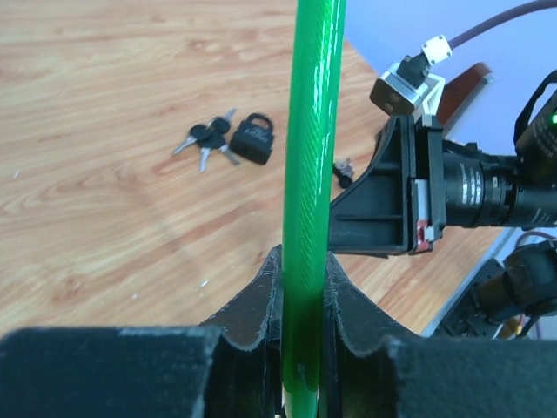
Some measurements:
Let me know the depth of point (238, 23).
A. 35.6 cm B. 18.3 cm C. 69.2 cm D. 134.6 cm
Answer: C. 69.2 cm
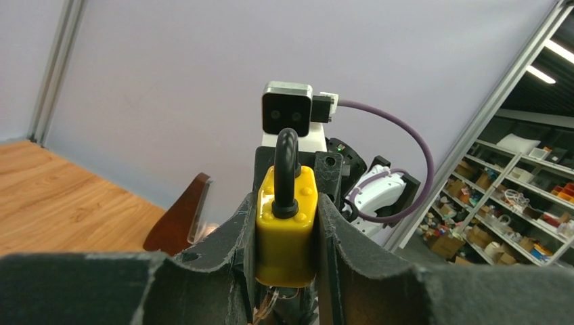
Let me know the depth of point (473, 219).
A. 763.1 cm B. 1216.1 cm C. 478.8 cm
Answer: C. 478.8 cm
